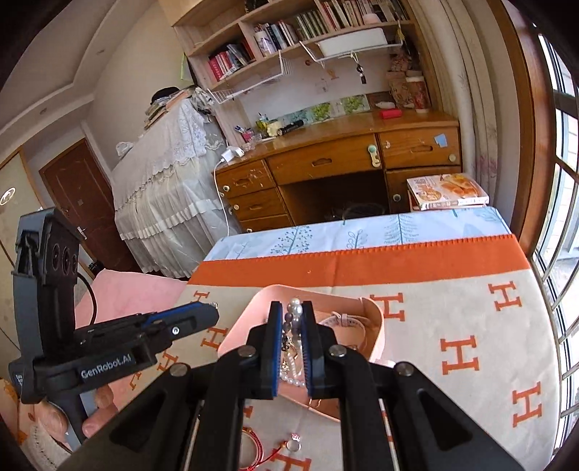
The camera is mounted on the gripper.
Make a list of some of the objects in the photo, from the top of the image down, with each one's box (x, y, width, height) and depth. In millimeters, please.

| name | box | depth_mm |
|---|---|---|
| white wire basket | [207, 51, 85, 53] | 1019 |
| book | [209, 57, 15, 24] | 988 |
| red cylindrical object | [380, 108, 22, 11] | 726 |
| wooden desk | [216, 111, 245, 121] | 947 |
| white power adapter | [221, 146, 24, 16] | 1087 |
| book | [407, 173, 82, 38] | 515 |
| pink tray | [217, 285, 168, 135] | 300 |

